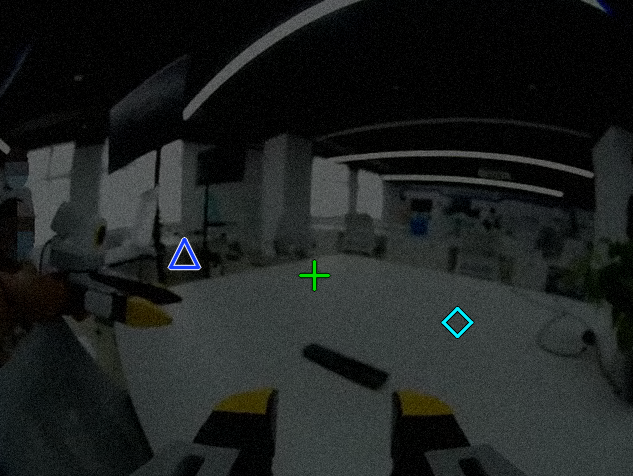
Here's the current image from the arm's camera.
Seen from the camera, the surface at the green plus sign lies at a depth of 3 ft.
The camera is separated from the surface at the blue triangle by 7 ft.
